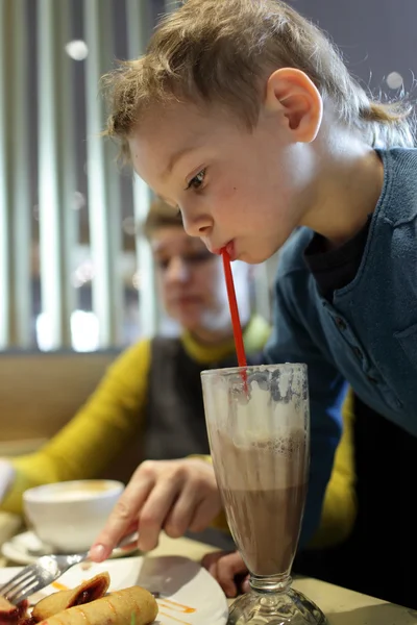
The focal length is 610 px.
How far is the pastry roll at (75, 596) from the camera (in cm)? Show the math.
Edges: (31, 615), (109, 581)
Real size ≈ 7.8 cm
Apparent size = √((109 - 31)² + (615 - 581)²) = 85 px
Depth = focal length · real size / apparent size = 610 · 7.8 / 85 = 56.0 cm
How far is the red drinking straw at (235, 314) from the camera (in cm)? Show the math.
Edges: (224, 248), (243, 367)
Real size ≈ 13.0 cm
Apparent size = √((243 - 224)² + (367 - 248)²) = 121 px
Depth = focal length · real size / apparent size = 610 · 13.0 / 121 = 65.5 cm
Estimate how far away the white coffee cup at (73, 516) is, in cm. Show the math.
Edges: (22, 496), (120, 495)
Real size ≈ 13.4 cm
Apparent size = √((120 - 22)² + (496 - 495)²) = 98 px
Depth = focal length · real size / apparent size = 610 · 13.4 / 98 = 83.4 cm
